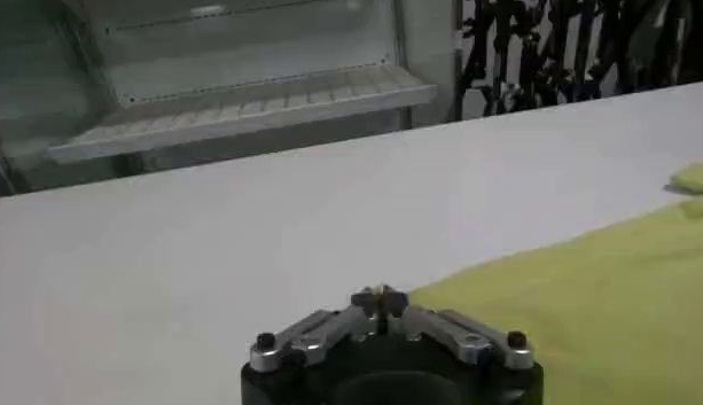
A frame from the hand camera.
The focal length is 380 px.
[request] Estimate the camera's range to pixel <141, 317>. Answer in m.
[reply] 0.231 metres, roughly.
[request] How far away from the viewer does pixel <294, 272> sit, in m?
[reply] Somewhere near 0.250 metres.
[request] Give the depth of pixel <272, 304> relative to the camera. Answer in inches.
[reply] Maybe 8.9 inches.
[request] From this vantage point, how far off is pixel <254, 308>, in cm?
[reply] Pixel <254, 308> sits about 22.7 centimetres away.
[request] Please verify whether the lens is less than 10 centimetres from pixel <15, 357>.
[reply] No.
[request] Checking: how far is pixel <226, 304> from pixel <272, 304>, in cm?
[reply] About 3.0 centimetres apart.
